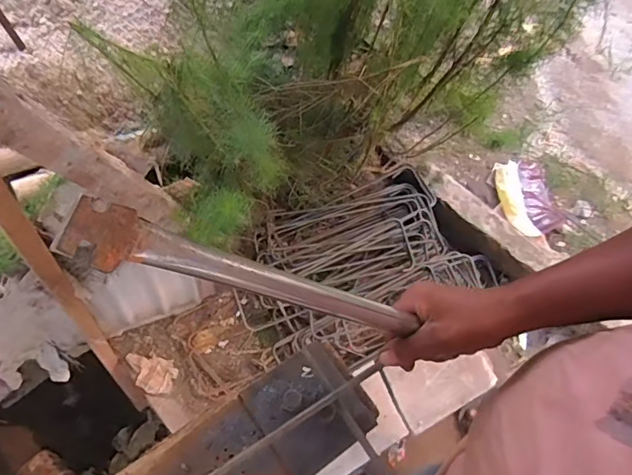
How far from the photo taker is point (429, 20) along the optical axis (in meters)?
0.864

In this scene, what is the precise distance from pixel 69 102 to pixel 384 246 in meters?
0.856

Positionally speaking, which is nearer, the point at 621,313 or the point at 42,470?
the point at 621,313

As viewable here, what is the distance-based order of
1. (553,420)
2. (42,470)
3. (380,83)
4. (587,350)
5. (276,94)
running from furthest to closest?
(42,470) > (276,94) > (380,83) > (587,350) > (553,420)

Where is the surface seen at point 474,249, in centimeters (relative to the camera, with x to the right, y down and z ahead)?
(46.6, 3.6, 141.2)

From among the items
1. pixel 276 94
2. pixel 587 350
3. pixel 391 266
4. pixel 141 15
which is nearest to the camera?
pixel 587 350

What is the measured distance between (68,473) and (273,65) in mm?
1475

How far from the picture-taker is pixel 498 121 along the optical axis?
1.645m

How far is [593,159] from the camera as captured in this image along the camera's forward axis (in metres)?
1.613

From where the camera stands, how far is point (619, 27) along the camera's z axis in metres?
1.839

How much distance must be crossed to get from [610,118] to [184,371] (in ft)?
5.332

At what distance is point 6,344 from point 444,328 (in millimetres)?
1008

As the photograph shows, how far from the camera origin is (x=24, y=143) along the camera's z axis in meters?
0.571

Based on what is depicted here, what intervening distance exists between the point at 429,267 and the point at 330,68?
0.640m

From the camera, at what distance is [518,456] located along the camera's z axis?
1.125ft

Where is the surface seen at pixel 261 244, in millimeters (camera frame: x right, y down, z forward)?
(-147, 19, 1284)

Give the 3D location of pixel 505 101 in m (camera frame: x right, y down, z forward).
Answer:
(0.659, -0.473, 1.668)

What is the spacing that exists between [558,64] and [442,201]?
0.778m

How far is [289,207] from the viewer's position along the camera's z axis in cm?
136.1

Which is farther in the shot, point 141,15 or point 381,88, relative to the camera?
point 141,15

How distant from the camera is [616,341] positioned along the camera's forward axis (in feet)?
1.180

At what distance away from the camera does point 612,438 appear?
0.899 feet

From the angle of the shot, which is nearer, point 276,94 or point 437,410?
point 276,94
